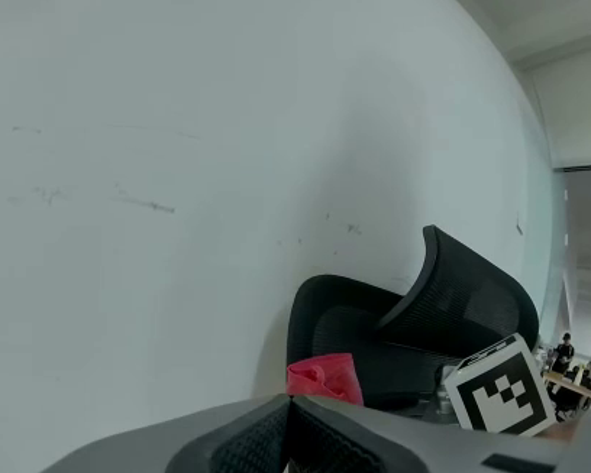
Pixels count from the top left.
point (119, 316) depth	21.4 centimeters
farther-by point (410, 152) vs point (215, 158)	13.9 centimeters
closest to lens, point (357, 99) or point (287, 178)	point (287, 178)
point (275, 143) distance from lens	31.6 centimeters
